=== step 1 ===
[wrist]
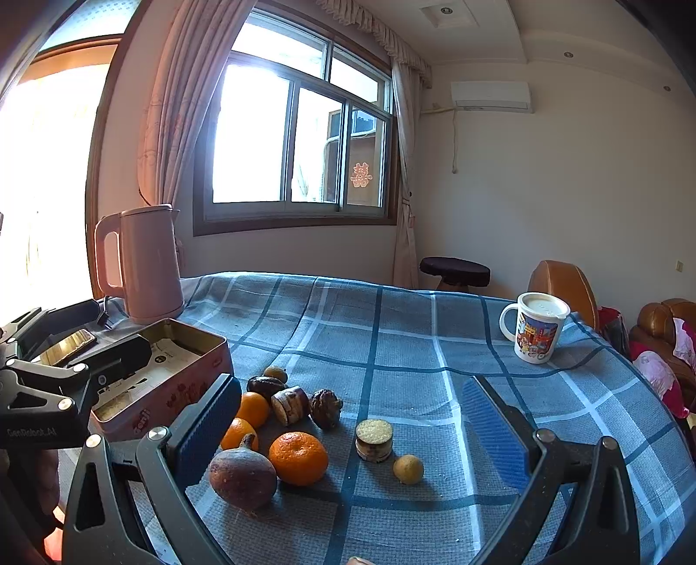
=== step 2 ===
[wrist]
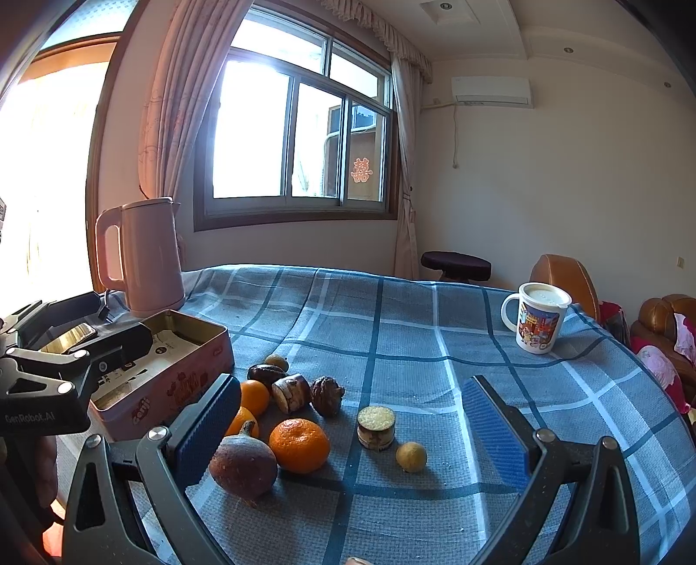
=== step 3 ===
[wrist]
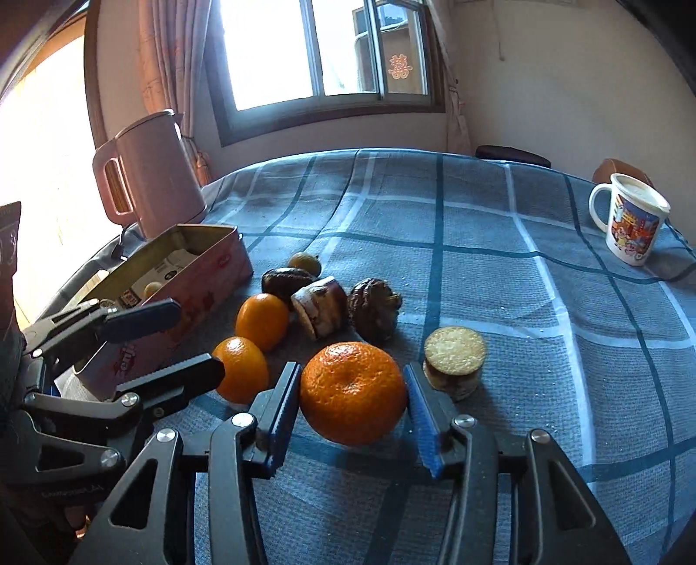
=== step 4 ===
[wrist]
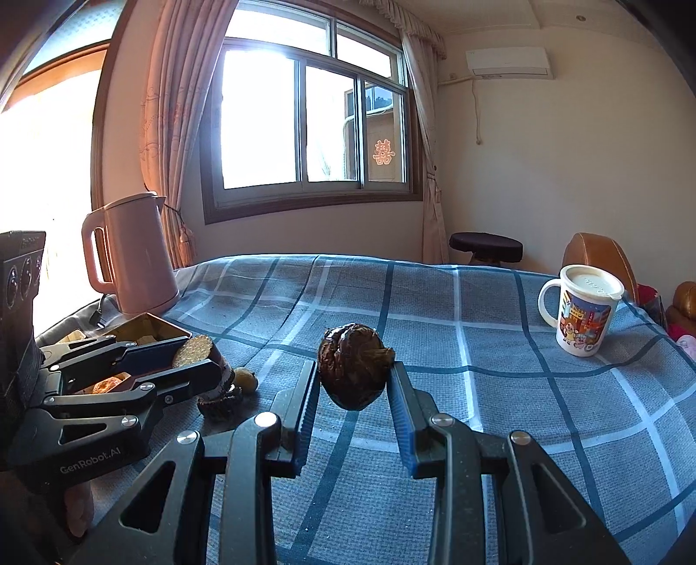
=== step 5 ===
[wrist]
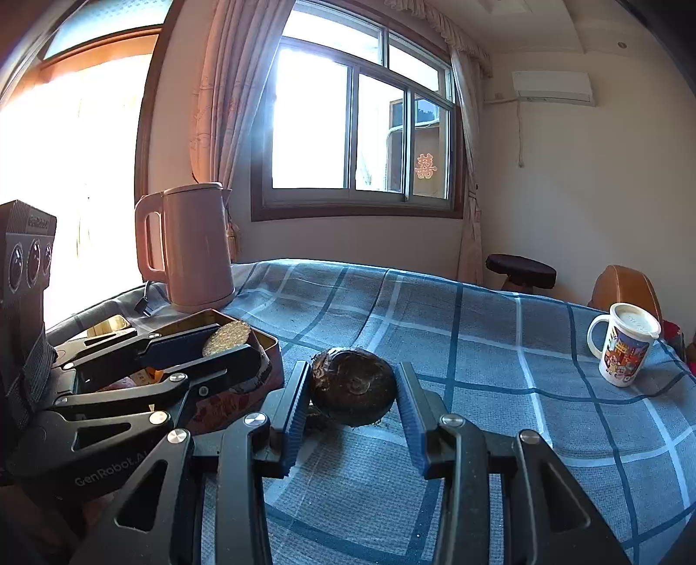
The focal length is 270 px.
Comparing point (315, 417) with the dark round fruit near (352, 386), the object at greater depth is point (315, 417).
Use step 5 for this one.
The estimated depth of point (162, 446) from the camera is 2.2 inches.
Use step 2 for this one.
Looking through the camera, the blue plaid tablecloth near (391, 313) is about 18.3 inches away.
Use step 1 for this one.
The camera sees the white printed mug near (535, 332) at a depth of 13.5 inches.
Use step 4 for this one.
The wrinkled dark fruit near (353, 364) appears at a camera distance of 4.2 inches.
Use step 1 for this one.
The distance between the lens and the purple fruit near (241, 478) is 5.3 inches.
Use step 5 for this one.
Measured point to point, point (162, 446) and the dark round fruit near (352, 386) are 3.0 inches apart.
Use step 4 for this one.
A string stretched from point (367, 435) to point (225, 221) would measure 48.2 inches.
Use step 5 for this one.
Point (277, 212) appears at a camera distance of 47.5 inches.
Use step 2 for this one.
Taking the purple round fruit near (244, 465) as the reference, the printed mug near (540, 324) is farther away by 8.0 inches.
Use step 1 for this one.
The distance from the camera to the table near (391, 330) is 17.8 inches.
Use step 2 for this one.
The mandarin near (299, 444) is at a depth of 6.8 inches.
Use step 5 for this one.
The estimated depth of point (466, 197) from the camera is 83.3 inches.
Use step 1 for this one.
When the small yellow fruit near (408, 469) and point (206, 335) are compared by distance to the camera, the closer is the small yellow fruit near (408, 469).
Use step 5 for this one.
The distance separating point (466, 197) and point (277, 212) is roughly 68.1 inches.
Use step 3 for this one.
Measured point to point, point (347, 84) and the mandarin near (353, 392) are 71.0 inches apart.
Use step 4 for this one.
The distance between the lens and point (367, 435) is 7.5 inches.
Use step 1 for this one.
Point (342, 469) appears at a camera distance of 7.8 inches.
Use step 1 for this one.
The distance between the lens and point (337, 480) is 7.3 inches.
